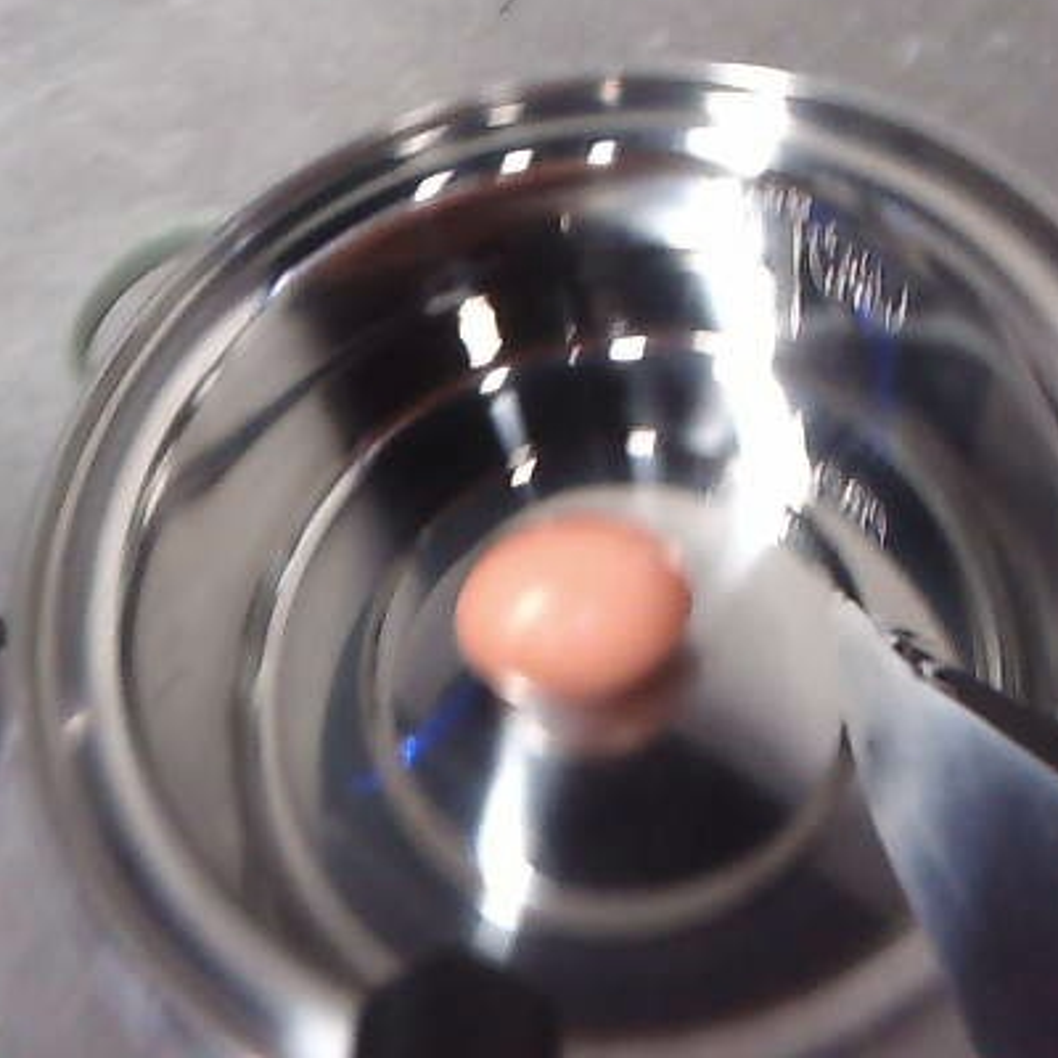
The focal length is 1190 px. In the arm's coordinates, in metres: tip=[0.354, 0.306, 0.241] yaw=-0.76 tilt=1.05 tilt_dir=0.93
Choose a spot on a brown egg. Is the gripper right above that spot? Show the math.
Brown egg: at (577, 601)
Going straight down, the gripper lands at: (580, 1008)
Error right in the picture: about 0.010 m
Error up in the picture: about 0.073 m
Picture right, in the arm's axes = (cos(yaw), sin(yaw)) = (cos(-0.76), sin(-0.76)) = (0.725, -0.689)
Picture up, in the arm's axes = (-sin(yaw), cos(yaw)) = (0.689, 0.725)
Move = error right * picture right + error up * picture up = 0.010 * (0.725, -0.689) + 0.073 * (0.689, 0.725) = (0.058, 0.046) m
New position = tip + move = (0.354, 0.306) + (0.058, 0.046) = (0.412, 0.352) m
Length of the move = sqrt(0.058^2 + 0.046^2) = 0.074 m
Lined up (within 0.02 m)? 0.074 >= 0.02, so no
